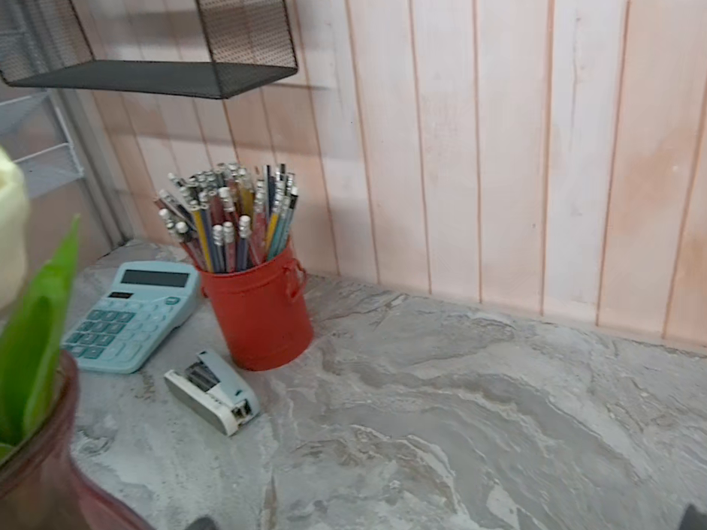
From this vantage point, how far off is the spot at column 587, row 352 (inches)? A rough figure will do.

19 inches

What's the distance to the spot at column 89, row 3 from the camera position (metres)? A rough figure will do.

0.74 metres

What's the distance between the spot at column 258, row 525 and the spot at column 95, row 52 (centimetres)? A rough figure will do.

65 centimetres

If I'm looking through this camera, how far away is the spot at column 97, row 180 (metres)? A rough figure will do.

0.86 metres

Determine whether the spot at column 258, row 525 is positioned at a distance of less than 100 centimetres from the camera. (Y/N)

Y

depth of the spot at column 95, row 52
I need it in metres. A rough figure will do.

0.78 metres

